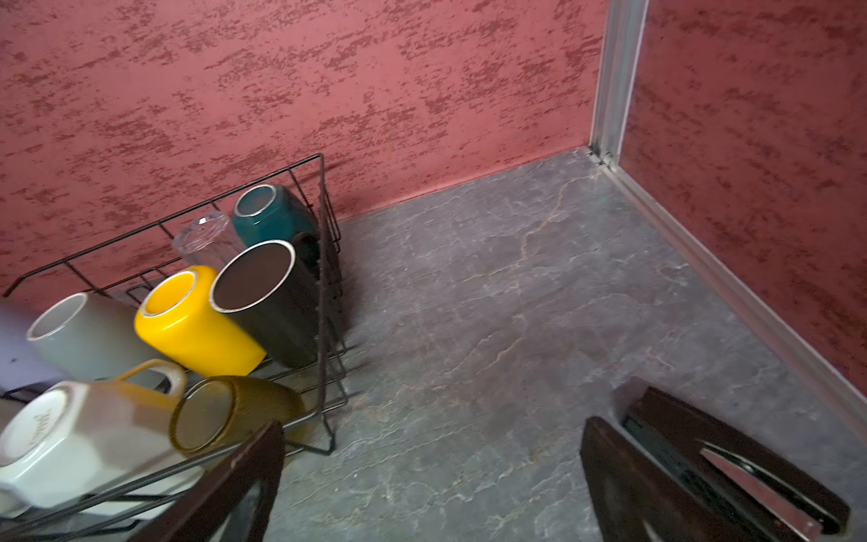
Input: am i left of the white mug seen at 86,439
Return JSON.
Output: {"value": false}
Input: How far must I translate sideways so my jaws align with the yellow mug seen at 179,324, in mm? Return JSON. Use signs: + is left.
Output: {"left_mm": 212}
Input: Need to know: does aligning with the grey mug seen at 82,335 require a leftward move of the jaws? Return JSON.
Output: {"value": true}
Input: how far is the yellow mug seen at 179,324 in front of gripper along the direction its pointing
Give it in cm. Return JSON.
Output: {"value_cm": 15.3}
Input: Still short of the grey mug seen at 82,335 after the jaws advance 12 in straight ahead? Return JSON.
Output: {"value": false}
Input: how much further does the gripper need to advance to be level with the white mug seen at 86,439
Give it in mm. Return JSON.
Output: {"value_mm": 72}
